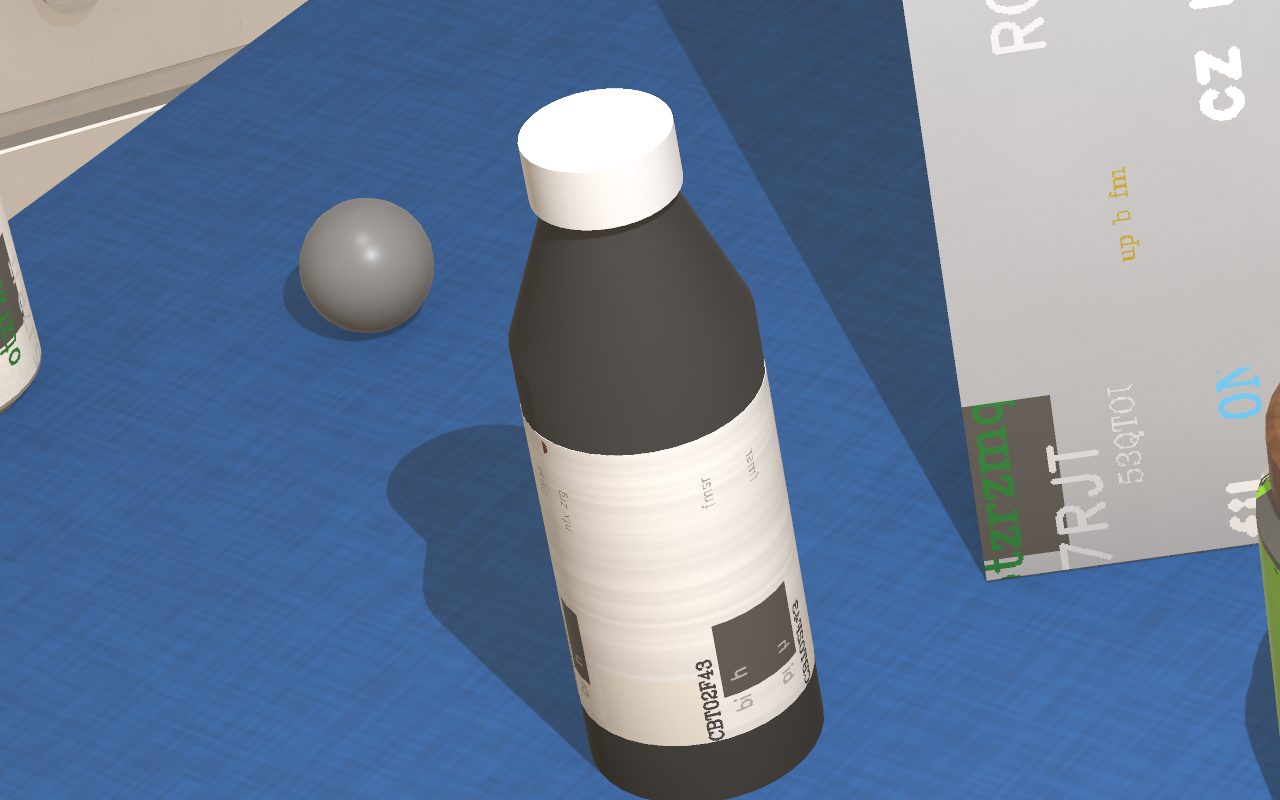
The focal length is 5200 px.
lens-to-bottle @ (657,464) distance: 40 inches
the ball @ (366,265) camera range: 47 inches
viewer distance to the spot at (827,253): 48 inches
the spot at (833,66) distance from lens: 50 inches
